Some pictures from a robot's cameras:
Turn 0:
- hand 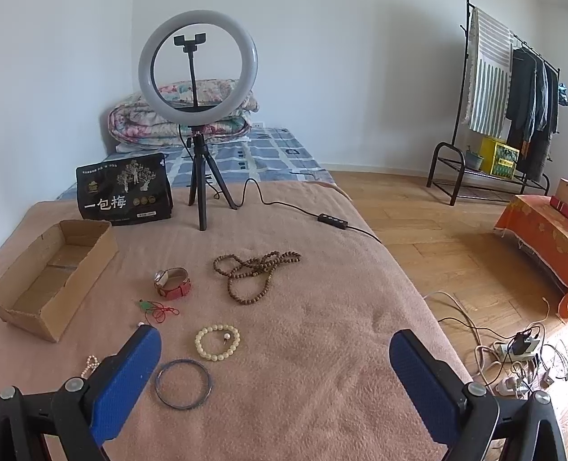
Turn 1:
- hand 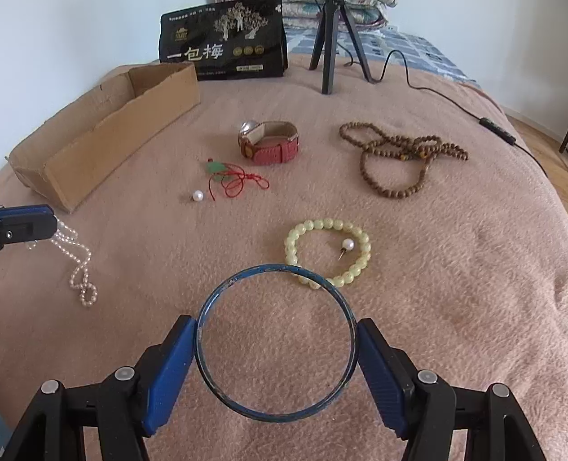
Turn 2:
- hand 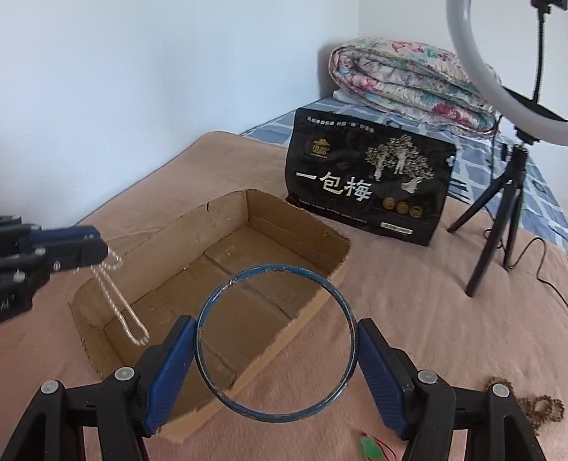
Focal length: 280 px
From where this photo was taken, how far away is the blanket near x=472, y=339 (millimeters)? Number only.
248
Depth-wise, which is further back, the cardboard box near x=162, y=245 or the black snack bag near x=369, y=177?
black snack bag
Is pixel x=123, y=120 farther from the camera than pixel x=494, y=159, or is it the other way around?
pixel x=494, y=159
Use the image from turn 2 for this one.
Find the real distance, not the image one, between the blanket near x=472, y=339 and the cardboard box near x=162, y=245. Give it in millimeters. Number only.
376
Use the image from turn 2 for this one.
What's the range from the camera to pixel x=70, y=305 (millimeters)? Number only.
198
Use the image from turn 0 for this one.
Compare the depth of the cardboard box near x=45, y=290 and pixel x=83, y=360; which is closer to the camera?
pixel x=83, y=360
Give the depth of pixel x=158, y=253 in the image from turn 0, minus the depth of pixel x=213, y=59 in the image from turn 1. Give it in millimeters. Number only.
70
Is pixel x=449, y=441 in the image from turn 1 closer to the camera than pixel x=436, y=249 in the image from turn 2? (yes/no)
Yes.
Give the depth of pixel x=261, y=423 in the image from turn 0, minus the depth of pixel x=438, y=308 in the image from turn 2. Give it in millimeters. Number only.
-46
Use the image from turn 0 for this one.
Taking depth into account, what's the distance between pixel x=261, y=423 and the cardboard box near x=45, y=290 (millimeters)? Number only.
438
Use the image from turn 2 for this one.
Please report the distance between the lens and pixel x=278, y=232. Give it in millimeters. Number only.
352
